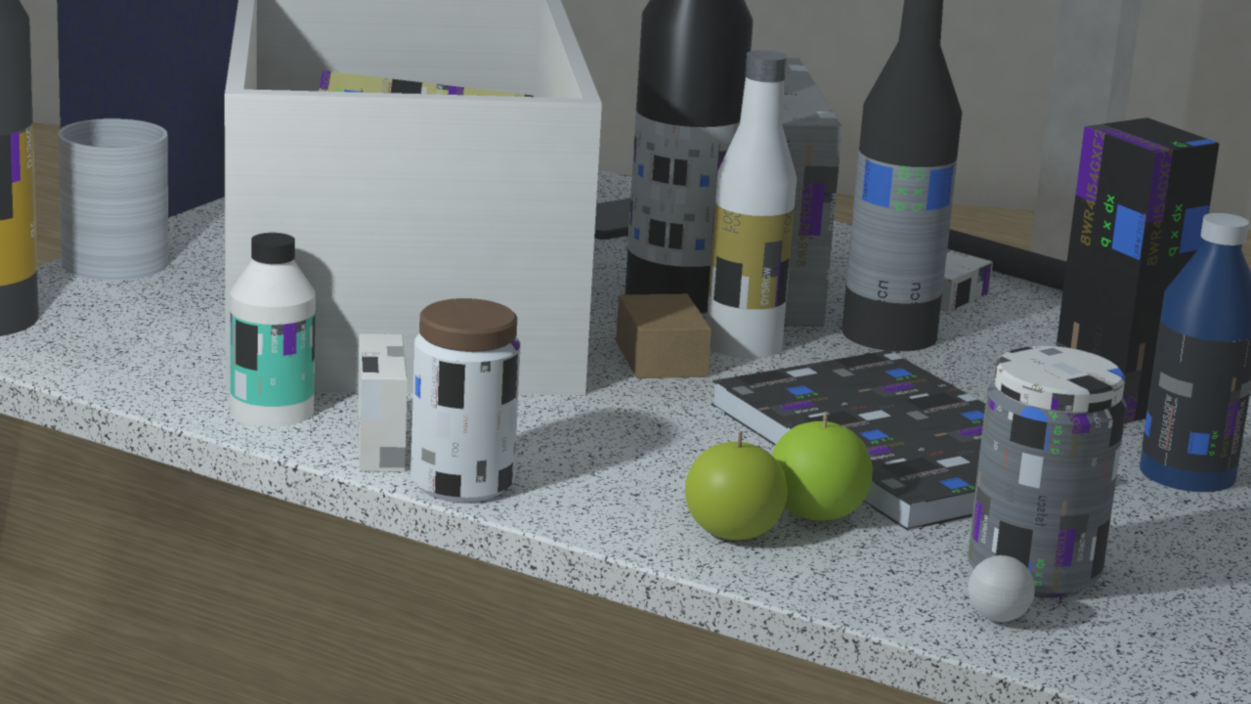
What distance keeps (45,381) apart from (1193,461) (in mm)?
811

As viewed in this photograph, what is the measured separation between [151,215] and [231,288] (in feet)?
0.85

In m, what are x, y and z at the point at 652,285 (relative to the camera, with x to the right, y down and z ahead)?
(0.022, -0.054, 1.950)

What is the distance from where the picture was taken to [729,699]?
9.313 feet

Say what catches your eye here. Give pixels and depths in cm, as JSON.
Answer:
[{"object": "box", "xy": [381, 403], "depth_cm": 160.8}]

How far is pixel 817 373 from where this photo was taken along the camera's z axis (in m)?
1.79

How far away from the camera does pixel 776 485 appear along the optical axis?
1536 mm

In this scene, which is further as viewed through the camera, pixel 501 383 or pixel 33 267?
pixel 33 267

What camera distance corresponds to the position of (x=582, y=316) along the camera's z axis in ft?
5.75

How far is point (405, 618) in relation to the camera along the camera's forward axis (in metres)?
2.98

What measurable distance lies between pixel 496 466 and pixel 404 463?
0.253ft

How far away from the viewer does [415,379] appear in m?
1.57

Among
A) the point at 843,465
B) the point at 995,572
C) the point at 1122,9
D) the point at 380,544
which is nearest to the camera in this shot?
the point at 995,572

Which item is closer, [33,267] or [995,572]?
[995,572]

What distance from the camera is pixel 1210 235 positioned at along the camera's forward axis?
5.358 feet

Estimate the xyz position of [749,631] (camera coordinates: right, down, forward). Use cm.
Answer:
(7.6, 17.1, 148.5)

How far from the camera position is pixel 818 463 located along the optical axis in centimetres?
155.9

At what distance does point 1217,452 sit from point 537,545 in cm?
48.0
